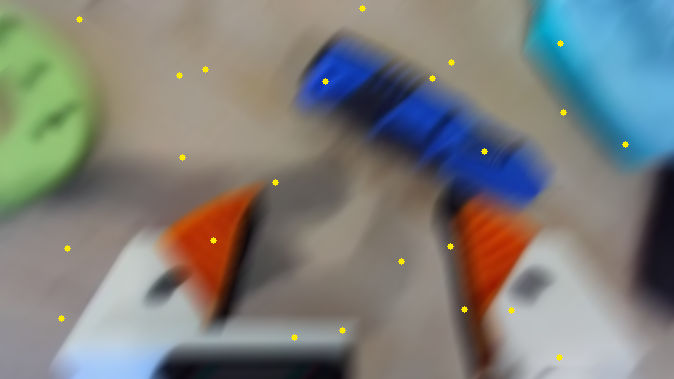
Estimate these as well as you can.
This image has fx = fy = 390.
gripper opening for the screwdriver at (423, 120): 4.5 cm
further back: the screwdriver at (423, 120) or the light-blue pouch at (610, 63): the light-blue pouch
